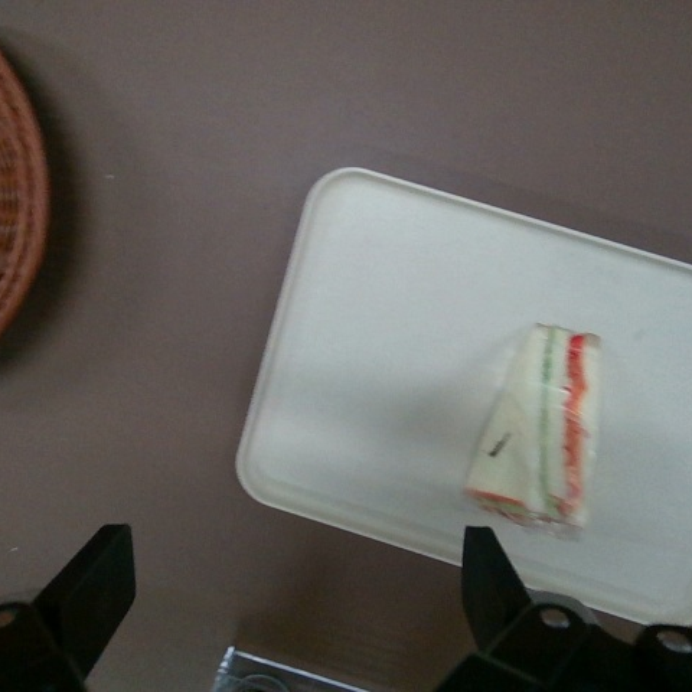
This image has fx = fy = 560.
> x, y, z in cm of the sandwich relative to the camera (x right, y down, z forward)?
(14.4, 5.1, 39.9)
